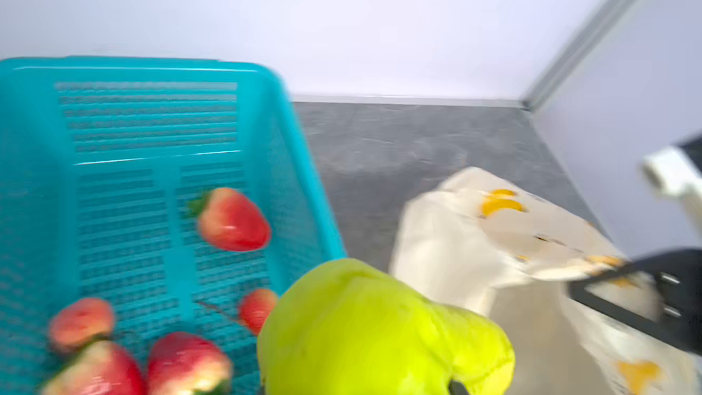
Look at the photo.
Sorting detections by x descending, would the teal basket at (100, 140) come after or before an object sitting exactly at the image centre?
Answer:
after
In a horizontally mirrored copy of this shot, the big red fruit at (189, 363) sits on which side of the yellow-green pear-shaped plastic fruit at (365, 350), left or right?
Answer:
right
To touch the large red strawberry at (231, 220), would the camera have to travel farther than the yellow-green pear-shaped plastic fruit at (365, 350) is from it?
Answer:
yes
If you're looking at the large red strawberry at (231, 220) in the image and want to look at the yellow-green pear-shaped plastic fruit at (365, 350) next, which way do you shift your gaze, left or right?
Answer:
right
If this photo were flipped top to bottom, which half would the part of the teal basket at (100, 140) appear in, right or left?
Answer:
left
